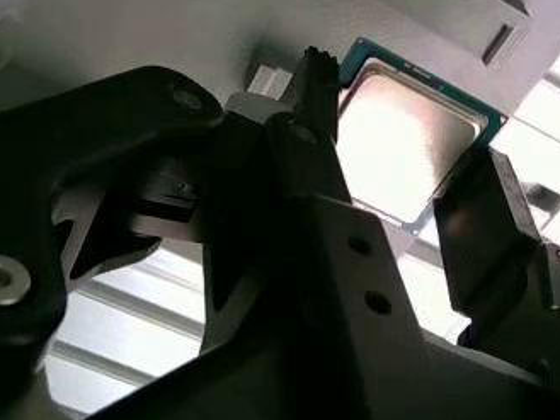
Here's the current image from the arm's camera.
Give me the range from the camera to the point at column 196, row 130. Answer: 4.3 in
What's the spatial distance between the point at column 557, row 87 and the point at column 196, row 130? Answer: 5.4 in
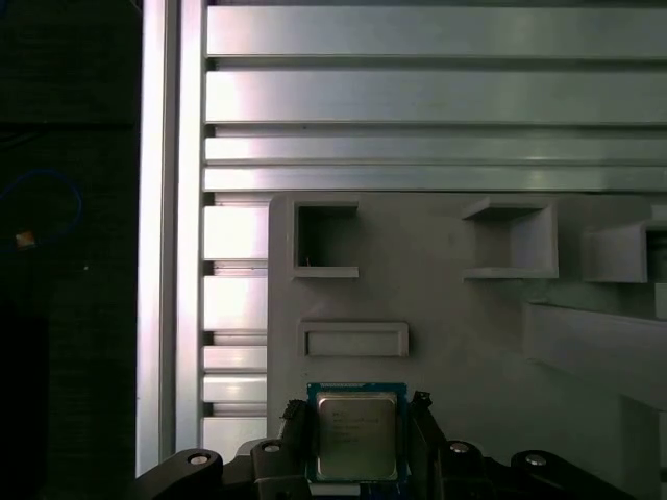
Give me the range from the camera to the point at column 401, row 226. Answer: 9.1 in
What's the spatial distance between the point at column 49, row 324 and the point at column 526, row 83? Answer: 48.8 in
